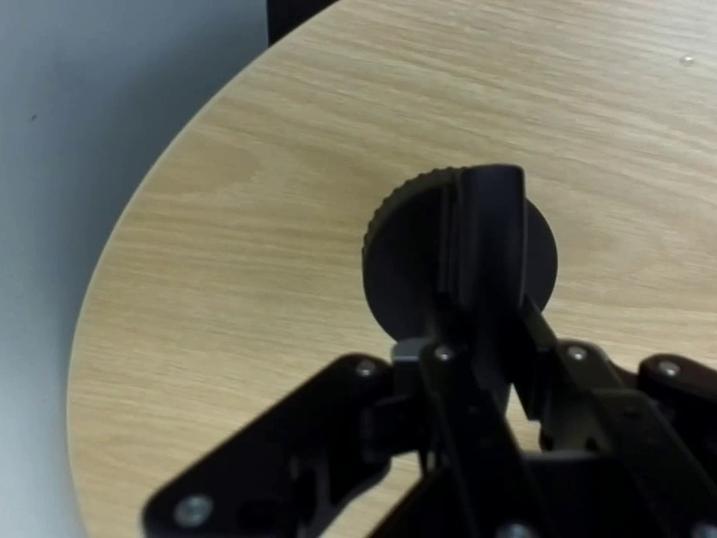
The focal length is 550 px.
What depth would a depth sensor at the camera report for the spot at [645, 493]?
(A) 76 mm
(B) 38 mm
(C) 9 mm
(D) 19 mm
Answer:
(A)
Depth to the spot at [28, 170], please.
(A) 338 mm
(B) 95 mm
(C) 179 mm
Answer:
(A)
Camera distance of the spot at [372, 375]?
(A) 60 mm
(B) 117 mm
(C) 31 mm
Answer:
(B)
Quick one: the spot at [406, 154] or the spot at [72, 331], which is farther out from the camera?
(A) the spot at [72, 331]
(B) the spot at [406, 154]
Answer:
(A)
distance from the spot at [160, 72] to the spot at [72, 331]?
(A) 186 mm
(B) 379 mm
Answer:
(A)
